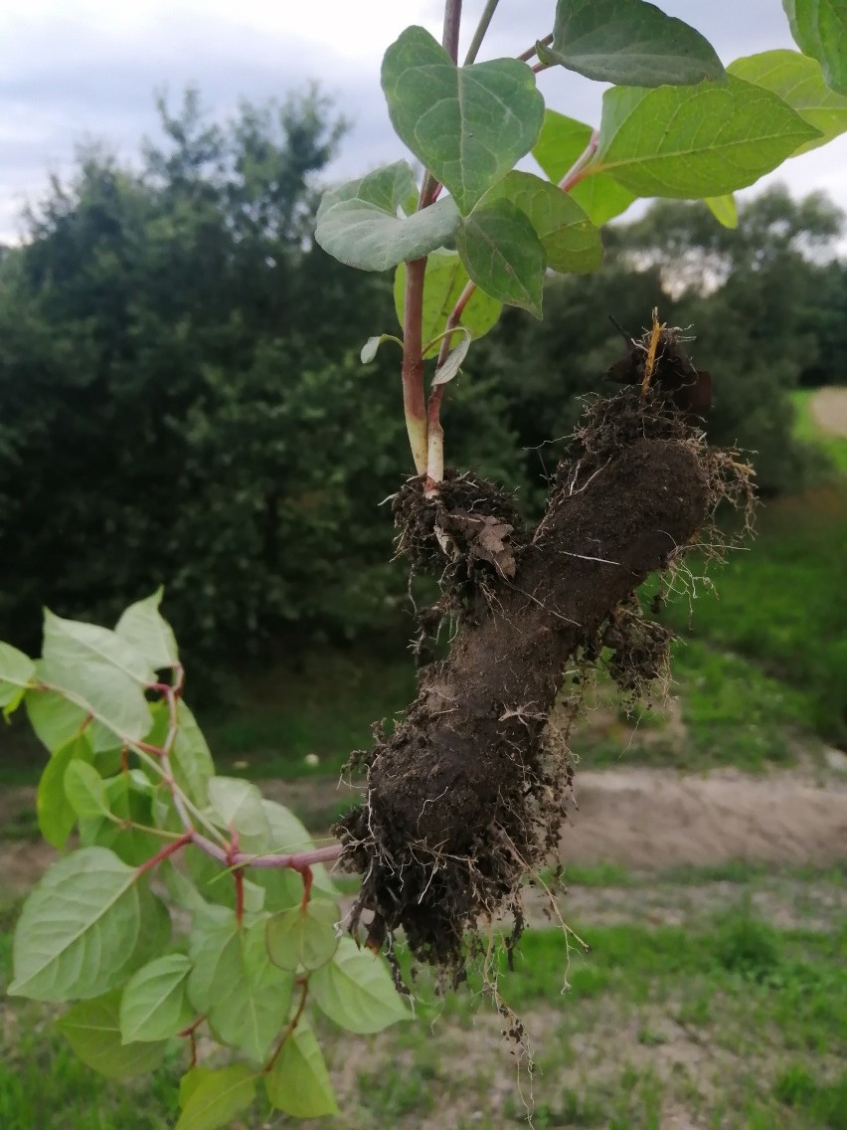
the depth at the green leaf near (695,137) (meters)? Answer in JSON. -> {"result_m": 0.36}
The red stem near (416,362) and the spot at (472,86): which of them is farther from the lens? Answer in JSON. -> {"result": "red stem near (416,362)"}
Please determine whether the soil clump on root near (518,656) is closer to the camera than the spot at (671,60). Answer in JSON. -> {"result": false}
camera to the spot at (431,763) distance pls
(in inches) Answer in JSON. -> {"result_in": 15}
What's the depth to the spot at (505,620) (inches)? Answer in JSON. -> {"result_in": 15}
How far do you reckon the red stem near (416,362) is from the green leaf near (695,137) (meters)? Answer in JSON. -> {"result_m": 0.12}
